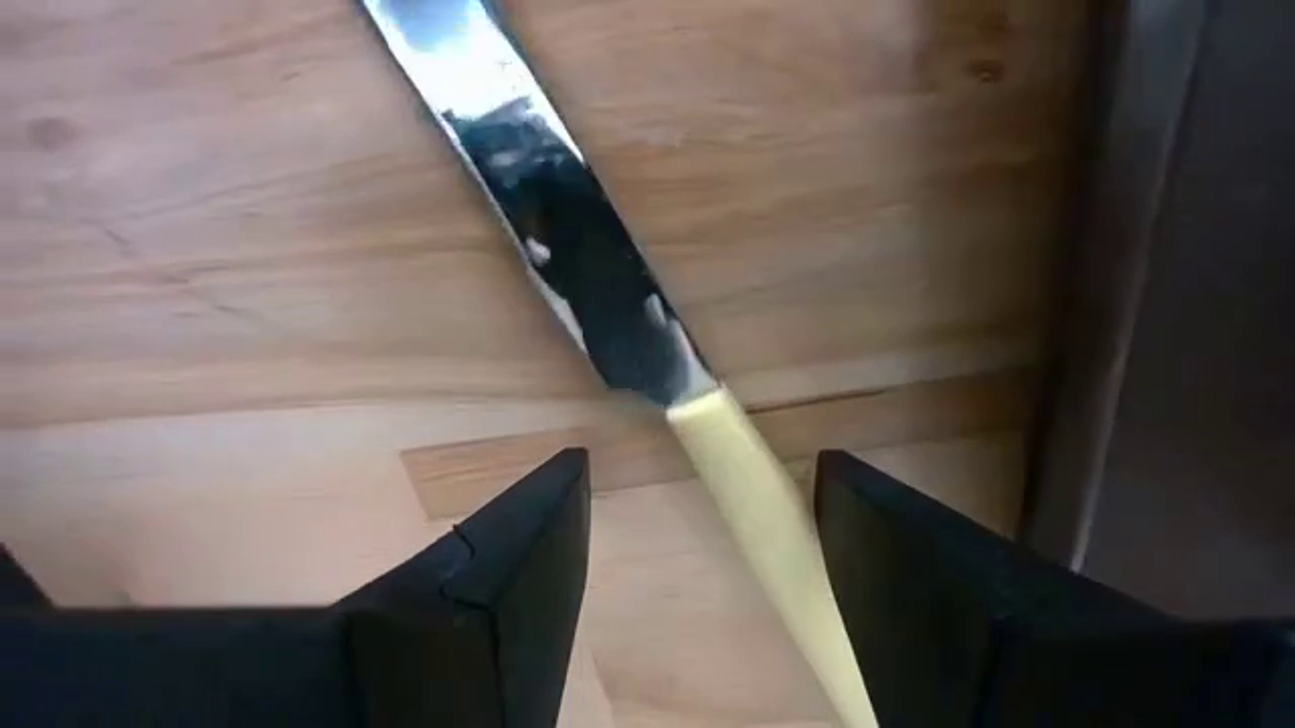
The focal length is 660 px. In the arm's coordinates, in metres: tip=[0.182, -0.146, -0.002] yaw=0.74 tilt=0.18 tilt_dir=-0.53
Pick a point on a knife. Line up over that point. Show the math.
Knife: pixel (606, 332)
Spot straight below the gripper: (713, 483)
Gap right in the image ≈ -0.018 m
Gap up in the image ≈ 0.028 m
Image right, in the arm's axes = (cos(yaw), sin(yaw)) = (cos(0.74), sin(0.74)) = (0.738, 0.674)
Image up, in the arm's axes = (-sin(yaw), cos(yaw)) = (-0.674, 0.738)
Move = gap right · image right + gap up · image up = -0.018 · (0.738, 0.674) + 0.028 · (-0.674, 0.738) = (-0.032, 0.009) m
New position = tip + move = (0.182, -0.146) + (-0.032, 0.009) = (0.150, -0.137) m
Length of the move = √((-0.032)² + 0.009²) = 0.033 m
Lined up before the move (within 0.02 m)? 0.033 ≥ 0.02, so no
